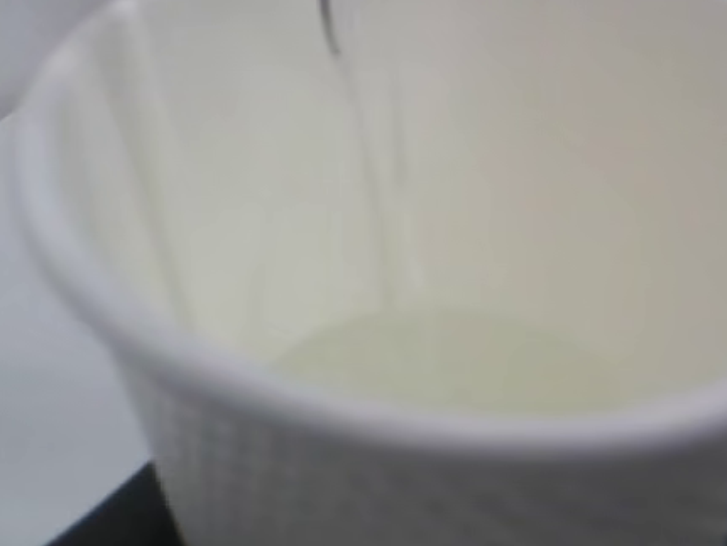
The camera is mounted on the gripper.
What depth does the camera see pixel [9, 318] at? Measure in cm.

I'd estimate 43.6 centimeters.

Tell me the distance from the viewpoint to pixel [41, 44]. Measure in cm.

Looks like 63.1 centimeters.

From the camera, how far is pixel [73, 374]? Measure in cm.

Approximately 39.8 centimeters.

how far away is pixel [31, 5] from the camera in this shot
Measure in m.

Estimated at 0.615 meters.

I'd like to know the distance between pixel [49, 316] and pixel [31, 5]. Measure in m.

Looks like 0.290 meters.

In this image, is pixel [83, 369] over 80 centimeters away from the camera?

nope

